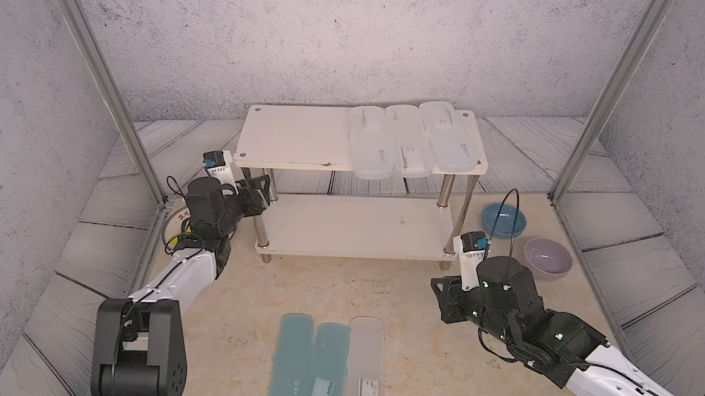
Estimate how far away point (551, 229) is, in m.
1.16
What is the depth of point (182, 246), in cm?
69.6
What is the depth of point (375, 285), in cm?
104.3
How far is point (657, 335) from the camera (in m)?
0.90
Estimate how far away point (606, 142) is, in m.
1.05
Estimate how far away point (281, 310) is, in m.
1.01
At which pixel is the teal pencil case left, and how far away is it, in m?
(290, 371), 0.890 m
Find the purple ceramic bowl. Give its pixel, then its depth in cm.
(545, 259), 105.3 cm
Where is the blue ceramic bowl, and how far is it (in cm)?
(500, 220), 113.2 cm
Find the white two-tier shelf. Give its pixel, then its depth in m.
(307, 193), 1.276 m
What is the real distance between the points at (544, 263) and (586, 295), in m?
0.13
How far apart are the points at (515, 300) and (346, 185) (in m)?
0.77
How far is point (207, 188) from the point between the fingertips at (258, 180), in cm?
21.0
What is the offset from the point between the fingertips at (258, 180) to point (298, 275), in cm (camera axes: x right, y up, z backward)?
7.5, -22.5, -14.4
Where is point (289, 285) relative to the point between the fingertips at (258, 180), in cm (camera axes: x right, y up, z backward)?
5.4, -24.8, -12.7
